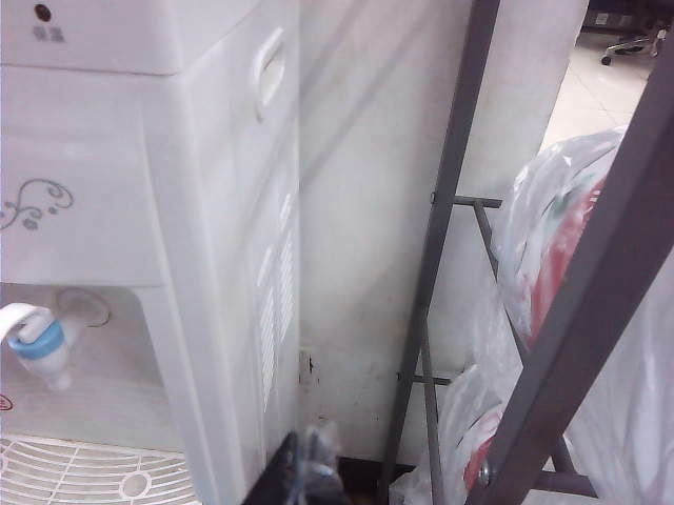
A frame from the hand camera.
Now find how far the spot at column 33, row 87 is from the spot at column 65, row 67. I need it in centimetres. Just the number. 1.6
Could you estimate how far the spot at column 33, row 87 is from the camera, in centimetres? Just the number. 17.6
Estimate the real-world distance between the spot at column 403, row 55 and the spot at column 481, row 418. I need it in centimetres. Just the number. 36.2
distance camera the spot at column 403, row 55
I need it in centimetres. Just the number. 44.6
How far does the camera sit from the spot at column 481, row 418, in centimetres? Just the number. 48.4
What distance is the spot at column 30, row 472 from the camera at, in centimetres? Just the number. 38.4
